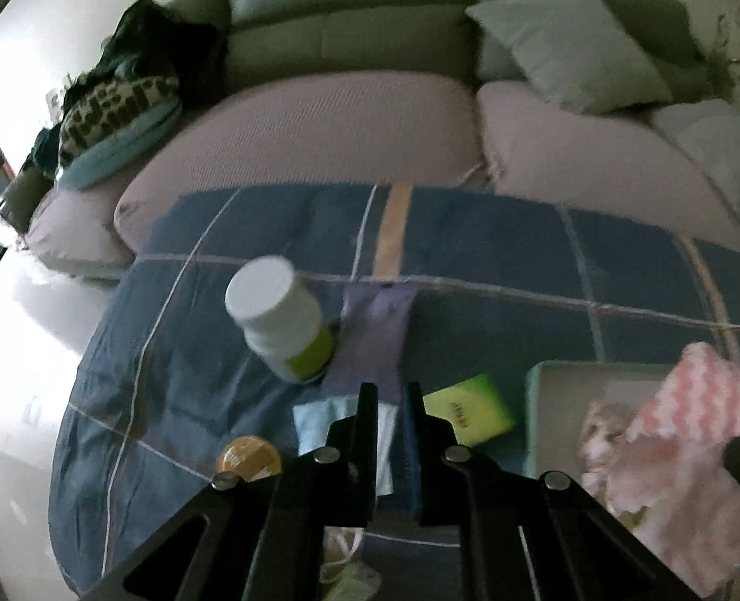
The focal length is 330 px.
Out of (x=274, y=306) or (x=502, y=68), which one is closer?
(x=274, y=306)

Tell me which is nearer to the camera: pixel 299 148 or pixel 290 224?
pixel 290 224

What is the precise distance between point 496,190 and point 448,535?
0.410 metres

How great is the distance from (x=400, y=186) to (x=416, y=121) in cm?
21.9

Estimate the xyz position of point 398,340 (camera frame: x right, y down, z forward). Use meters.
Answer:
(0.022, 0.031, 0.250)

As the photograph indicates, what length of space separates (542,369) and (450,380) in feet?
0.252

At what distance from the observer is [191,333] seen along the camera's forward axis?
0.290m

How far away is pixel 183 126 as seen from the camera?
73.0 cm

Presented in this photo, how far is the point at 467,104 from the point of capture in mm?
617

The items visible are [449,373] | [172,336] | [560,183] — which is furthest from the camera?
[560,183]

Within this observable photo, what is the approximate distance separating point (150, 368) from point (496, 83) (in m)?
0.896

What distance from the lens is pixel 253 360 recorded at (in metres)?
0.272

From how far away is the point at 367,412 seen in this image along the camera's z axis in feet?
0.342

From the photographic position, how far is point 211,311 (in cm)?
30.2

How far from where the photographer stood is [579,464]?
0.604 feet

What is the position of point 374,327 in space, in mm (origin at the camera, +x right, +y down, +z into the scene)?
(4, 21, 258)

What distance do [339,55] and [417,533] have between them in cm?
98.0

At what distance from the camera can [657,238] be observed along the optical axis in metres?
0.300

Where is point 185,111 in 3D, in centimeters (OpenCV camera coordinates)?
(-59.3, -60.3, 78.7)

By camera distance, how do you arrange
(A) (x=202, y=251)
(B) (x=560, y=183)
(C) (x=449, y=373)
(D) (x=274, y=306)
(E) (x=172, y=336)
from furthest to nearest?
(B) (x=560, y=183)
(A) (x=202, y=251)
(E) (x=172, y=336)
(C) (x=449, y=373)
(D) (x=274, y=306)

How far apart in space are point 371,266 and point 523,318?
14.8 cm

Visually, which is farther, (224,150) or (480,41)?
(480,41)

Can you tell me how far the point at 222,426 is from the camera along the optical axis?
0.239m
